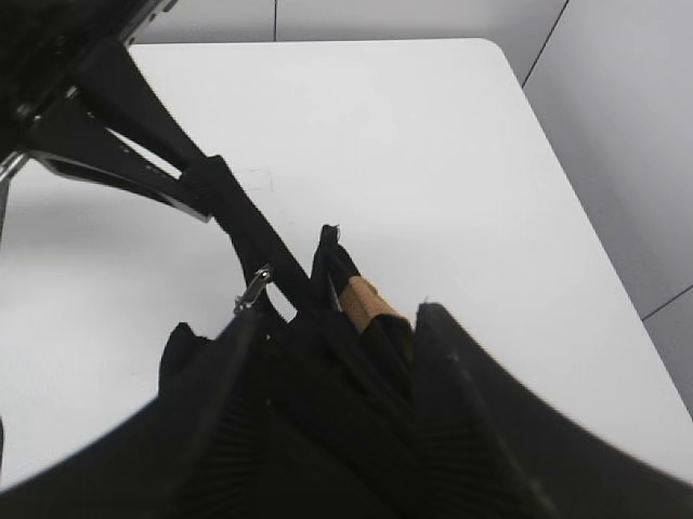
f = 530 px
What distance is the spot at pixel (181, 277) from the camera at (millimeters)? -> 481
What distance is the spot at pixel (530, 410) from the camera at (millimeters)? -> 79
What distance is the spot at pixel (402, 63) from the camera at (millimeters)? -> 694
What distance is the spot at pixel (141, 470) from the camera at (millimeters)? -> 63
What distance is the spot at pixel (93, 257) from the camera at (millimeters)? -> 482
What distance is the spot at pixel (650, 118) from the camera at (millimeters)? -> 614
